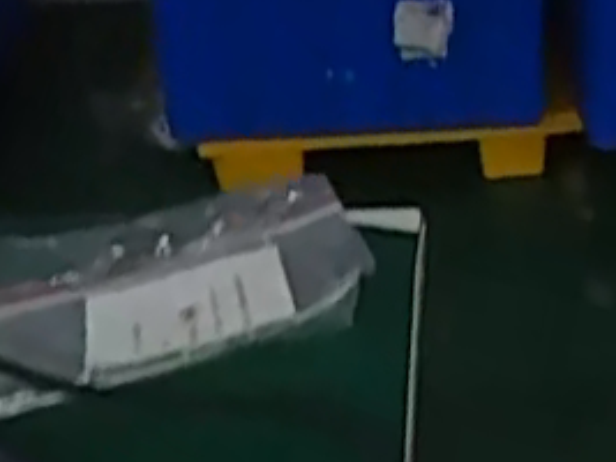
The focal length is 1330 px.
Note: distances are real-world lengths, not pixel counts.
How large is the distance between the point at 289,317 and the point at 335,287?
29 millimetres

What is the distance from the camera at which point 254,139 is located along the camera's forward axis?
237.7 cm

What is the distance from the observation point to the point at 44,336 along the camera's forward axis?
677 millimetres

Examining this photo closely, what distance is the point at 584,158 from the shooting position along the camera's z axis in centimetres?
212.5

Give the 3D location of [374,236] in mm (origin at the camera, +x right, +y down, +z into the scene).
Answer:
(38, 3, 750)

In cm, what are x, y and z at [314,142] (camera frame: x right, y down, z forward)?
(1.5, -15.6, 237.0)

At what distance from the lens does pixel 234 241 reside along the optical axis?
732 mm

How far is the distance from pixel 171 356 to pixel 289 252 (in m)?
0.09

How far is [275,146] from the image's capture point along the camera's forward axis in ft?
7.65

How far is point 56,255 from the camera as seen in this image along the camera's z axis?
2.485 ft

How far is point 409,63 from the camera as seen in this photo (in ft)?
7.53

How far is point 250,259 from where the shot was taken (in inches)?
27.29

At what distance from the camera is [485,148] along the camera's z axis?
2249mm

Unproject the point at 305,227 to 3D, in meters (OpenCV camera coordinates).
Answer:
(0.000, -0.002, 0.705)

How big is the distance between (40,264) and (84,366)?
0.420 feet
